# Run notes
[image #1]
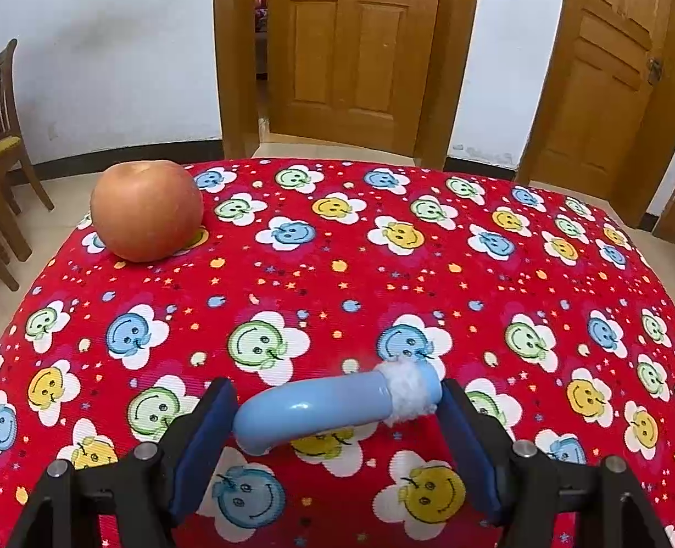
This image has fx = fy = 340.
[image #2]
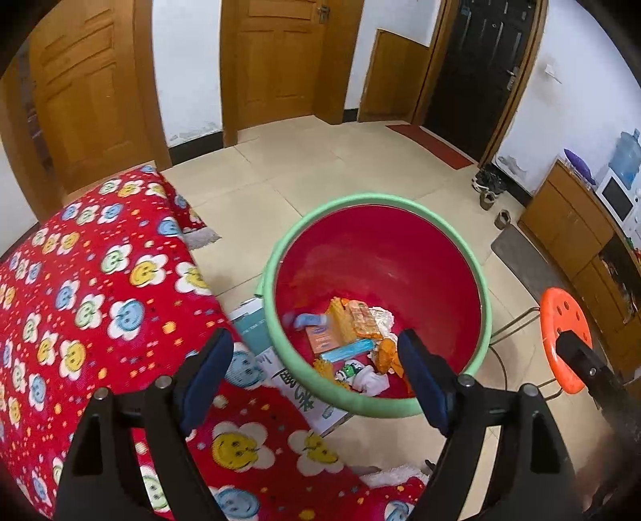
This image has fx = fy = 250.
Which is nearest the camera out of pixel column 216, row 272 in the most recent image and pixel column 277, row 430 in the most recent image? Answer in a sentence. Pixel column 277, row 430 in the most recent image is closest.
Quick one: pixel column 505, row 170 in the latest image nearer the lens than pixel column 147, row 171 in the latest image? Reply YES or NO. NO
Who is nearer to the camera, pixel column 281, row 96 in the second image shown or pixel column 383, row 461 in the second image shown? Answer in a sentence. The closer one is pixel column 383, row 461 in the second image shown.
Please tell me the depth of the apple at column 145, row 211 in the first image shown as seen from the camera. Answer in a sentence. The camera is 172 mm from the apple at column 145, row 211 in the first image shown.
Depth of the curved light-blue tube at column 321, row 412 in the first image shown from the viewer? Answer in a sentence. The camera is 93 mm from the curved light-blue tube at column 321, row 412 in the first image shown.
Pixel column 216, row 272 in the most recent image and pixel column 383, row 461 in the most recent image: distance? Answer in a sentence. It comes to 814 mm.
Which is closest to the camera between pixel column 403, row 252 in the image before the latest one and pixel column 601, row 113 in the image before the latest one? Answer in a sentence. That's pixel column 403, row 252 in the image before the latest one.
